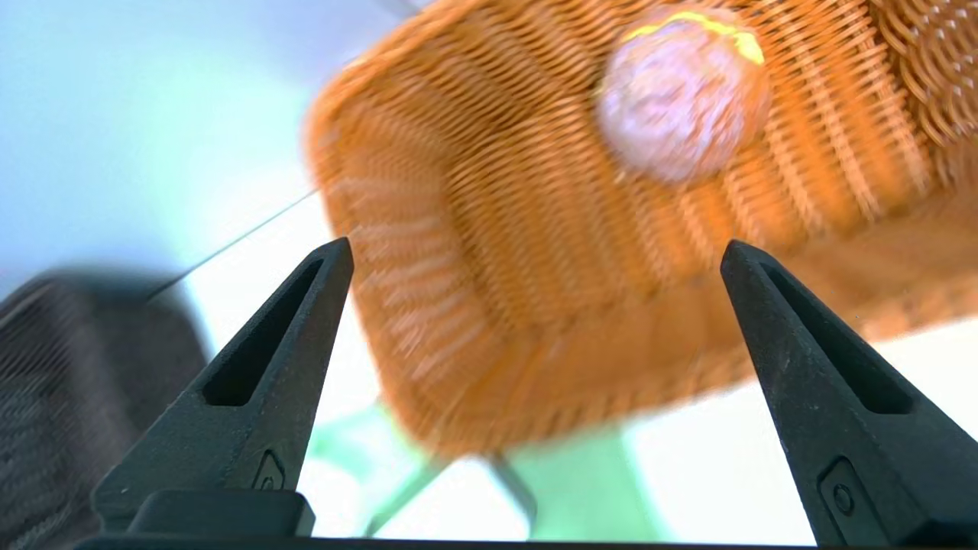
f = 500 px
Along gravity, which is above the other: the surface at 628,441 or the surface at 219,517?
The surface at 219,517
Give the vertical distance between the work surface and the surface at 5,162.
0.172 m
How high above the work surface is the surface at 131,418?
0.090 m
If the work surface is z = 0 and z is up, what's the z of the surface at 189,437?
0.243 m
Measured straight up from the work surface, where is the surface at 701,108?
0.053 m
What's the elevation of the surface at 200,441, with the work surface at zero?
0.242 m
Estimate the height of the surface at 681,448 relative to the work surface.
0.000 m
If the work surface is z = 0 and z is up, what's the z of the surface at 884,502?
0.204 m
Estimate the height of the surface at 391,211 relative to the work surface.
0.060 m
